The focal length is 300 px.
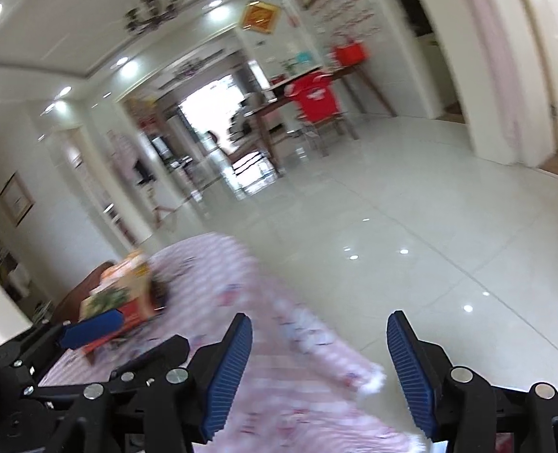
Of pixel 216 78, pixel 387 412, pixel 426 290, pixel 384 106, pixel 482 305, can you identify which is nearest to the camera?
pixel 387 412

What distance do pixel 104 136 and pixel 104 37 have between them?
159.7 centimetres

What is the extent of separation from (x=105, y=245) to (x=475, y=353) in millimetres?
3398

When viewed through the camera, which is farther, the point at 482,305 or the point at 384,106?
the point at 384,106

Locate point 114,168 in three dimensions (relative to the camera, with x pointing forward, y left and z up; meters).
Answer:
(3.932, 2.484, 0.873)

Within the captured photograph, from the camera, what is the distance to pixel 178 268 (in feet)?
1.44

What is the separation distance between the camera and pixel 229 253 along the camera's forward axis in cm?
38.5

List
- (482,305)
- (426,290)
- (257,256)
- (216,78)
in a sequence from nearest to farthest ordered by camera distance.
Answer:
1. (482,305)
2. (426,290)
3. (257,256)
4. (216,78)

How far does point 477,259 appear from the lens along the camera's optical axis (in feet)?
3.14

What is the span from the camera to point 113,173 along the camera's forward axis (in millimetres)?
3838

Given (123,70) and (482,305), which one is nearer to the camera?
(482,305)

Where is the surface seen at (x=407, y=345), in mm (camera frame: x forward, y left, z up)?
(85, -41, -39)

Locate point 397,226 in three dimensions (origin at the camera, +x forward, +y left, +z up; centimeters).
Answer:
(140.0, -58.4, 0.5)

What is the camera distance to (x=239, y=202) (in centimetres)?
305.6

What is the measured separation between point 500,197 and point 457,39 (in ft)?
2.77

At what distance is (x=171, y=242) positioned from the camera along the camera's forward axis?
3.27 m

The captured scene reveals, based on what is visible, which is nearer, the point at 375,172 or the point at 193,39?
the point at 375,172

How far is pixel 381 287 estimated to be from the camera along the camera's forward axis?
1137 mm

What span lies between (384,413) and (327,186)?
1.76 meters

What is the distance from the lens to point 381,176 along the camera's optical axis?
6.308ft

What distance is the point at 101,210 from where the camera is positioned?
3137 millimetres

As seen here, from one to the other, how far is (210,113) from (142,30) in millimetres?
2602

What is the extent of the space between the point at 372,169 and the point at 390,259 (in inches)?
40.80
